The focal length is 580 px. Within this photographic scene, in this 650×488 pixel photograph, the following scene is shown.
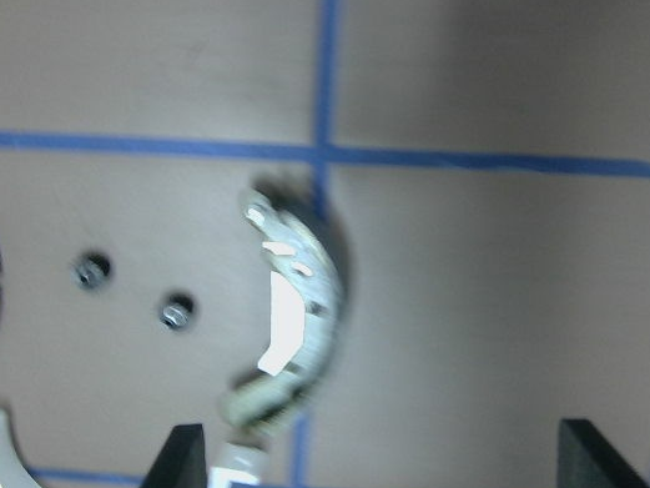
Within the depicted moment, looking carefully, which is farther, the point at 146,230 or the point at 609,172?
the point at 146,230

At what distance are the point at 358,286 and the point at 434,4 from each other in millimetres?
161

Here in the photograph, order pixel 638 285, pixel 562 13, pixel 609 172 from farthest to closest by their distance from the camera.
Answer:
pixel 638 285
pixel 609 172
pixel 562 13

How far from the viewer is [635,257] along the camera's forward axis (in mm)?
330

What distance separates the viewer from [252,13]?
29.4 cm

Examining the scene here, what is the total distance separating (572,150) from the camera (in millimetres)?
310

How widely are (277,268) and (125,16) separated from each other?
0.155m

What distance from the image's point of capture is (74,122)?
32.0 centimetres

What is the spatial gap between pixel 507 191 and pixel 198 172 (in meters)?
0.173

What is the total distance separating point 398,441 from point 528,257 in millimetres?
149

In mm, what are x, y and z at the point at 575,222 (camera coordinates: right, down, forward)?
(142, -12, 325)

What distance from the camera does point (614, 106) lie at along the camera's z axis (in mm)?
301

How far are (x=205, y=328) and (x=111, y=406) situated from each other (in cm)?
8.9

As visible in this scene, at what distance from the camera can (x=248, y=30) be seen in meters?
0.297

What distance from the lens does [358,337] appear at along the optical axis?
358 mm

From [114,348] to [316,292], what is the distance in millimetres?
143

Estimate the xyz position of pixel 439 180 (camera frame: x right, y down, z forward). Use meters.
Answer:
(0.064, -0.035, 0.320)

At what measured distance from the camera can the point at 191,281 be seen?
0.351 m

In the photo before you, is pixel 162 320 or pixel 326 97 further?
pixel 162 320

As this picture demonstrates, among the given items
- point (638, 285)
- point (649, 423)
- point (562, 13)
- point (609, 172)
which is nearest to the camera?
point (562, 13)

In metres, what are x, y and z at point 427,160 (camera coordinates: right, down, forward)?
(0.056, -0.046, 0.317)

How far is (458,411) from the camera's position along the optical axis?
1.225 ft

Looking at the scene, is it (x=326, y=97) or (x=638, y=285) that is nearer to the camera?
(x=326, y=97)
